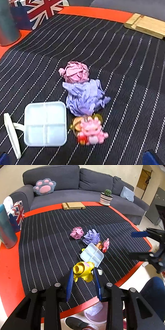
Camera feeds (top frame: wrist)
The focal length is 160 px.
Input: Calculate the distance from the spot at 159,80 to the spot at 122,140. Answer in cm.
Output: 13.0
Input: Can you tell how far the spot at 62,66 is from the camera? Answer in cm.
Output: 29.1
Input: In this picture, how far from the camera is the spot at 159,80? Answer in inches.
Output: 10.1
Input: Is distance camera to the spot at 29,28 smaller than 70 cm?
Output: yep
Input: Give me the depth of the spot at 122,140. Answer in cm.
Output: 19.4
